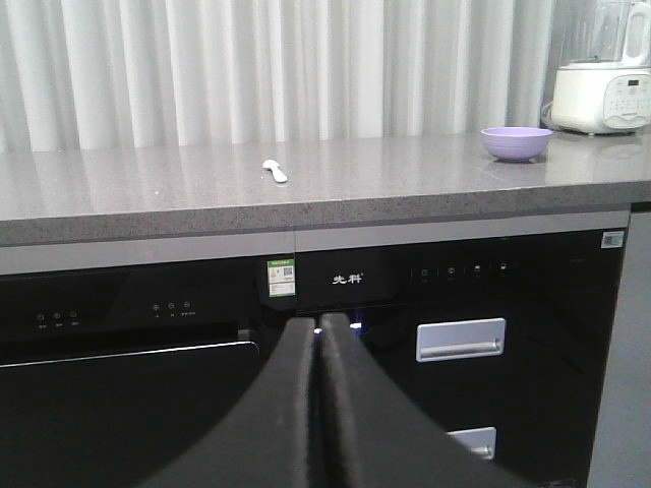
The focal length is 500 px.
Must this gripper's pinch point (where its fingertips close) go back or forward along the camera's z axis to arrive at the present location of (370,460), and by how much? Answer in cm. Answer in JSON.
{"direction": "back", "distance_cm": 5.9}

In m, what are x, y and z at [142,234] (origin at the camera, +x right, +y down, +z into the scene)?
(-0.260, 0.018, 0.763)

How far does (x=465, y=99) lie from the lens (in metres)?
1.43

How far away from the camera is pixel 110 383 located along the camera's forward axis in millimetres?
821

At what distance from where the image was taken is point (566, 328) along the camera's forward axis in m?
0.93

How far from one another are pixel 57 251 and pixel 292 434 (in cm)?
78.6

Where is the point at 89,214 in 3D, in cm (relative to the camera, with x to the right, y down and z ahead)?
(-33.3, -1.2, 74.6)

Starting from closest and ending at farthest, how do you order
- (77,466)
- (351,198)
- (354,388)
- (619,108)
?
(354,388) < (351,198) < (77,466) < (619,108)

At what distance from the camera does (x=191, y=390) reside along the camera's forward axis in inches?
33.26

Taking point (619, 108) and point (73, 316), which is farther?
point (619, 108)

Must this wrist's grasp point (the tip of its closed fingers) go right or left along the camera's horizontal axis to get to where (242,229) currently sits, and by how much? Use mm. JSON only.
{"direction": "left", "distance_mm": 111}

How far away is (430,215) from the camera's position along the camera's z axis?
2.604ft

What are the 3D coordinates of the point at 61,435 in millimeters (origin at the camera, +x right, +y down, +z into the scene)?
(-418, 352, 838)

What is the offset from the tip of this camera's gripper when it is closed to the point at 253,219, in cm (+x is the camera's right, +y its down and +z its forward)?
(-9.3, -3.5, 64.0)

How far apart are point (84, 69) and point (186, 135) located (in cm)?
29.3

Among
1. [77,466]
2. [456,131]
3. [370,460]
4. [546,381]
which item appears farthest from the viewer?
[456,131]

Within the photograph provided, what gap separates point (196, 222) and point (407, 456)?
2.390 ft

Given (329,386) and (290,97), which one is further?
(290,97)

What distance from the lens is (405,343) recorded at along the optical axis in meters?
0.86

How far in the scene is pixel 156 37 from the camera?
1302 mm

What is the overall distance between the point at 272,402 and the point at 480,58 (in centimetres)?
149.5

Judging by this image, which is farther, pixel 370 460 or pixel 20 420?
pixel 20 420

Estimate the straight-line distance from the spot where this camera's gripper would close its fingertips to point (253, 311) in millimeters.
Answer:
720

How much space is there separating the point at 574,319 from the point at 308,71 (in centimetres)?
87.7

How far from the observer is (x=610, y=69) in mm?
1187

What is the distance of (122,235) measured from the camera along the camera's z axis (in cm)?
75.9

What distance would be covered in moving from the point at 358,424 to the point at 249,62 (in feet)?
4.43
